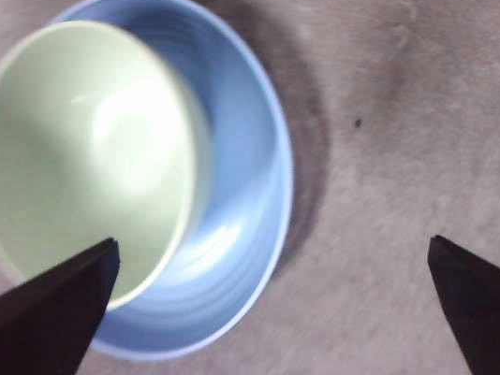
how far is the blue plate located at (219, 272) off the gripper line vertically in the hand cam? In the wrist view, the vertical jog that puts the tool tip in line with the blue plate located at (219, 272) is 0.078 m down.
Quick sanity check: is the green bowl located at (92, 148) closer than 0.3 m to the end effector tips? yep
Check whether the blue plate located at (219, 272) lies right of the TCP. nope
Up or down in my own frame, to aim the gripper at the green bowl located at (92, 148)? To aim directly at the green bowl located at (92, 148), the end effector must shift, in its own frame, down.
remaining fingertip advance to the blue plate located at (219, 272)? To be level with the blue plate located at (219, 272), the gripper must still advance 0.092 m.
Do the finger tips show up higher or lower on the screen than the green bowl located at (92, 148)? The finger tips are lower in the photo.
